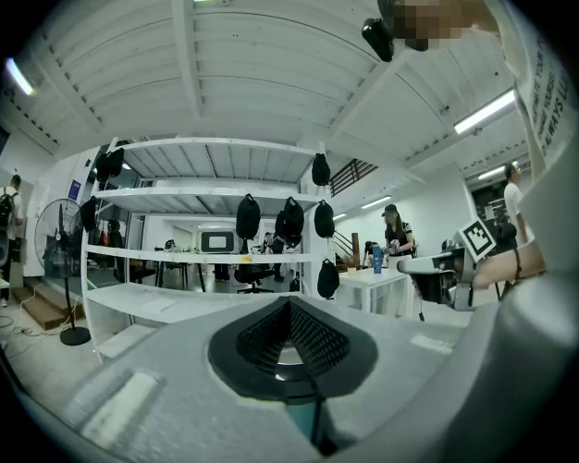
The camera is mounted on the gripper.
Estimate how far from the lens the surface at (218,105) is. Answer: about 1.35 metres
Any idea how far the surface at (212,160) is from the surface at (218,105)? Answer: about 1.09 metres
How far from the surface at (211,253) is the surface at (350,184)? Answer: about 4.56 metres
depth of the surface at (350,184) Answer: about 4.27 metres
